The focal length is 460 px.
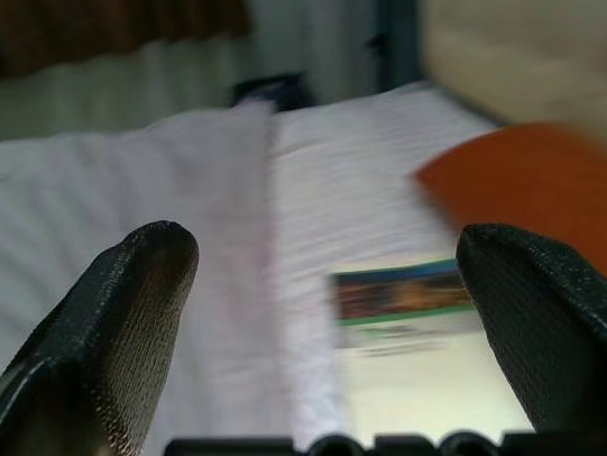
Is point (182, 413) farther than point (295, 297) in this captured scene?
No

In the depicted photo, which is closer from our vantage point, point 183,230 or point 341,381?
point 183,230

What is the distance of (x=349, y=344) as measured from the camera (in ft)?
1.671

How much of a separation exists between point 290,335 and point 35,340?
466mm

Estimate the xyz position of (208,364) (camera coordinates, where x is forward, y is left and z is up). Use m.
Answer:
(0.465, 0.097, -0.138)

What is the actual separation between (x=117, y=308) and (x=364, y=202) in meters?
0.701

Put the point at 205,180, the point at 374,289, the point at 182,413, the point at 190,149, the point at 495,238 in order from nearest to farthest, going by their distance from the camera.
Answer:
1. the point at 495,238
2. the point at 182,413
3. the point at 374,289
4. the point at 205,180
5. the point at 190,149

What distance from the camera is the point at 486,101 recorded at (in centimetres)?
91.3

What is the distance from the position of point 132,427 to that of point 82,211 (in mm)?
843

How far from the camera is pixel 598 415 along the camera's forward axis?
0.065 metres

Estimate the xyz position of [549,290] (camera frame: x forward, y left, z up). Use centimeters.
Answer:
(7.2, -3.8, -1.0)

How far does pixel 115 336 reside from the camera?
0.214ft

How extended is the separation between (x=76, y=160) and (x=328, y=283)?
72.9 centimetres

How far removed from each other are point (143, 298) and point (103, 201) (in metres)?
0.845

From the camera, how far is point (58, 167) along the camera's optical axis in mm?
998

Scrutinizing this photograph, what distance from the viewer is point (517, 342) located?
8.3cm

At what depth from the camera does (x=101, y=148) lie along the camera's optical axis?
105.4cm

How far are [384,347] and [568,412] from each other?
442mm

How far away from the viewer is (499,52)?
839 millimetres

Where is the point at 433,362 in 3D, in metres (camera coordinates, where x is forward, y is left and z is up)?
(0.476, -0.134, -0.138)

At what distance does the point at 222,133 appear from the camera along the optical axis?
1.023 metres

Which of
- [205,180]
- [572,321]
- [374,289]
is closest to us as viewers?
[572,321]

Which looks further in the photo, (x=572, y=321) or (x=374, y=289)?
(x=374, y=289)
